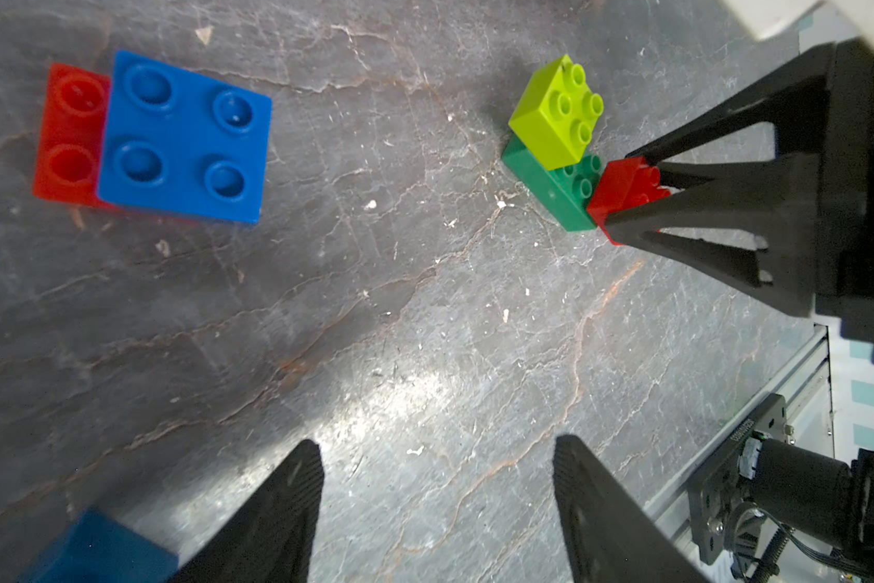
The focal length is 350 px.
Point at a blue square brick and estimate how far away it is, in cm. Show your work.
Location: (186, 126)
Edges: (176, 213), (196, 74)
Apparent size = sqrt((196 - 176)^2 + (213 - 74)^2) = 140 px
Real size ≈ 3.1 cm
Distance = focal length * real size / apparent size = 350 * 3.1 / 140 = 7.8 cm
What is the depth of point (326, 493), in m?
0.136
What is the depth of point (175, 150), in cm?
8.1
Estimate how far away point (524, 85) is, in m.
0.192
